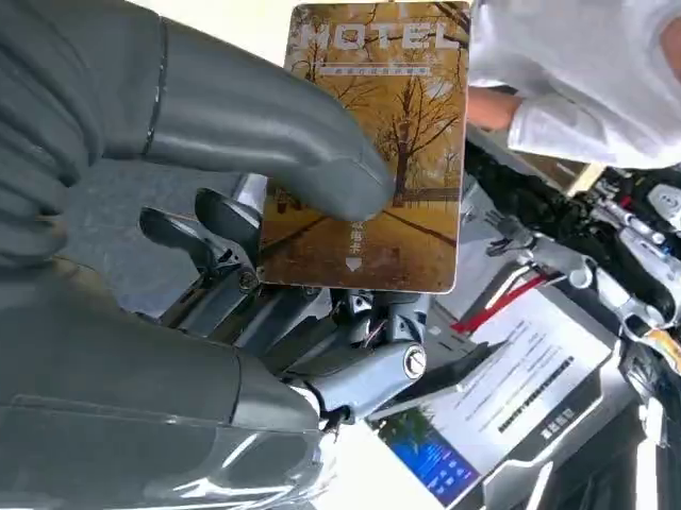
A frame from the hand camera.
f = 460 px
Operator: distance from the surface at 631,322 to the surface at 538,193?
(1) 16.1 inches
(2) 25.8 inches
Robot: 2
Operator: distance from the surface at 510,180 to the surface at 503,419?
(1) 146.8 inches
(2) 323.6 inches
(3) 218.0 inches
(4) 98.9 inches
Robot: 3
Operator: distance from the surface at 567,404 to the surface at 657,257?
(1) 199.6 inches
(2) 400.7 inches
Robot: 1
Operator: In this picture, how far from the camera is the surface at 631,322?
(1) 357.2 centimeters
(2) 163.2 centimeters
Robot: 2
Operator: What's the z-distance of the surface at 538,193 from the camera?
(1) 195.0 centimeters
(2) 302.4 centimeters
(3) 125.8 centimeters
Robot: 1
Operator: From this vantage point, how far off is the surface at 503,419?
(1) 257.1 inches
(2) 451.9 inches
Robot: 1
